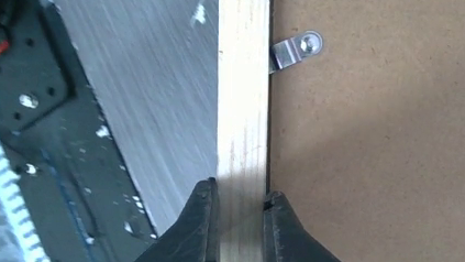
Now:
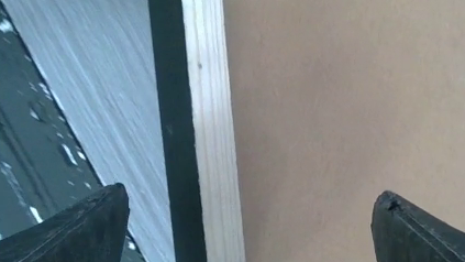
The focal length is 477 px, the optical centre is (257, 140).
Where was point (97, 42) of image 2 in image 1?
[188, 154]
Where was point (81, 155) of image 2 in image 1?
out of view
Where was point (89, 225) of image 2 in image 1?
on the gripper
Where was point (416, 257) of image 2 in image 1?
on the gripper
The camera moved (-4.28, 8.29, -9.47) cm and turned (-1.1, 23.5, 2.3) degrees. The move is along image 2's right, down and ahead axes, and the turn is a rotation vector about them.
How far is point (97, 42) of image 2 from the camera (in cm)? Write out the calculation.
In image 1: (188, 154)
Lens distortion: small
Corrected for the turn = (188, 154) rotated by (1.1, -23.5, -2.3) degrees = (-37, 154)
Shift in x = -37 - 97 = -134 px
Pixels from centre = -37 - 257 = -294 px
Depth = (focal length · move right - pixels from centre · move ahead) / shift = (477 · (-4.28) - (-294) · (-9.47)) / (-134) = (-2041.56 - 2784.18) / (-134) = -4825.74 / (-134) = 36.0 cm
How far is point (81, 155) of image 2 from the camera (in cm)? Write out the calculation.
In image 1: out of view, so can't triangulate
Depth by eye ≈ 37.6 cm
